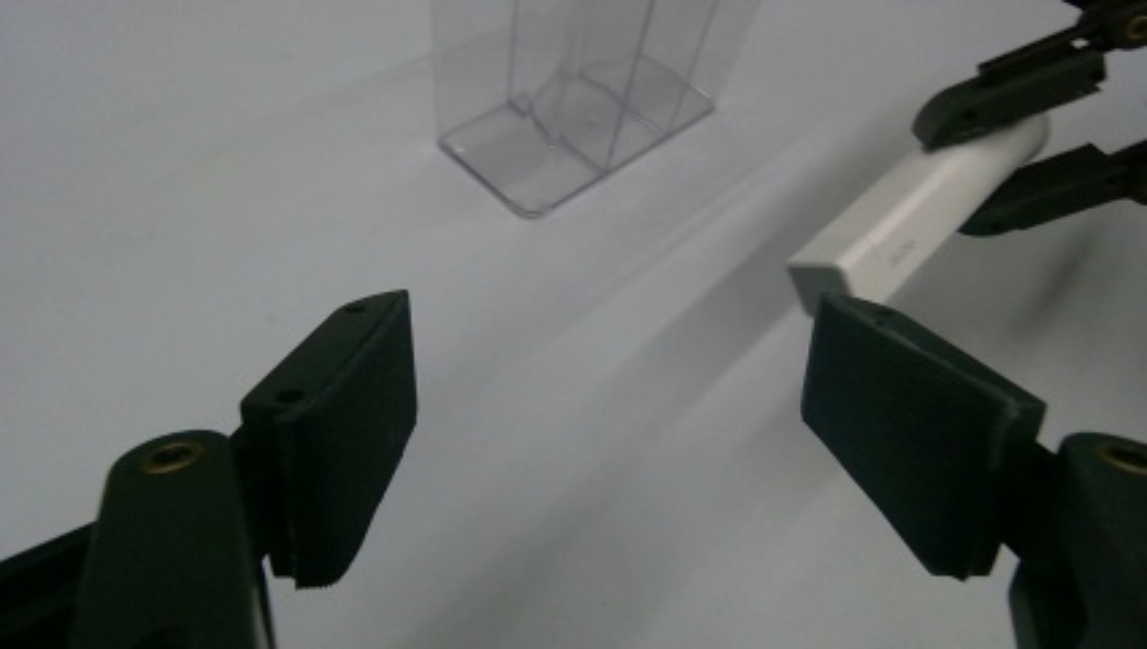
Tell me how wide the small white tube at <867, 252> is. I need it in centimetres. 2.2
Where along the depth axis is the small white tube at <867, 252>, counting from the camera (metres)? 0.144
